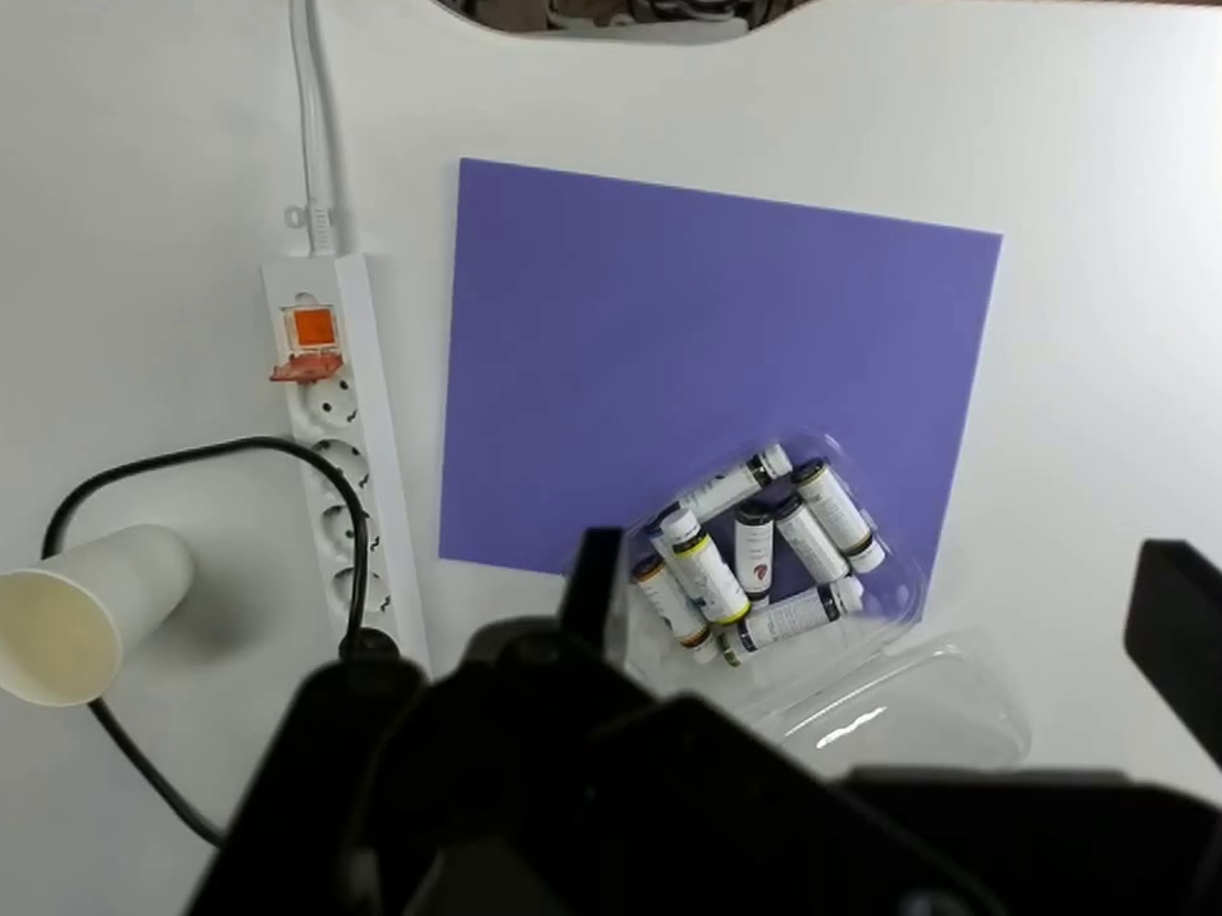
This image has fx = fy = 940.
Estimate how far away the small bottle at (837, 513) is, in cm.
61.4
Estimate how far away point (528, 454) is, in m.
0.604
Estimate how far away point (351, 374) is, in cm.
55.2
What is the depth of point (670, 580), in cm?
60.3
